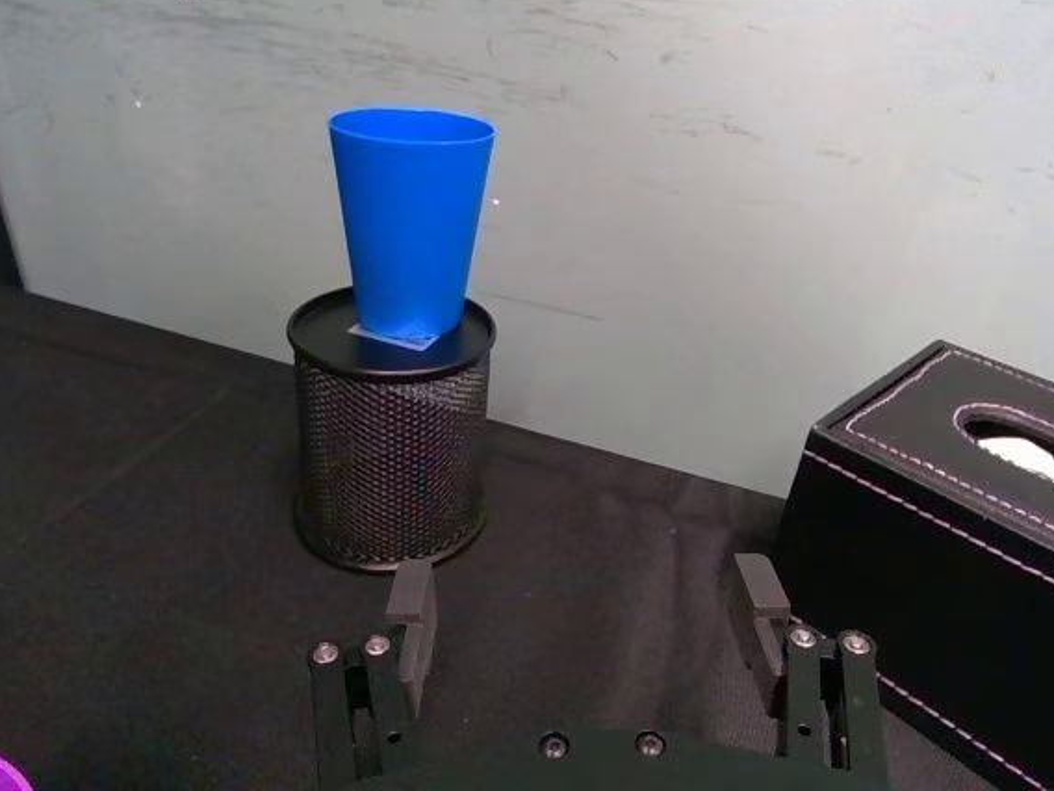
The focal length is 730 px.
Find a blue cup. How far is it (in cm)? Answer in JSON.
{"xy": [412, 168], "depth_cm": 25.7}
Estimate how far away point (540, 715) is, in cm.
25.7
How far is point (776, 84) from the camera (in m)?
0.529
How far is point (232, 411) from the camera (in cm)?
40.1
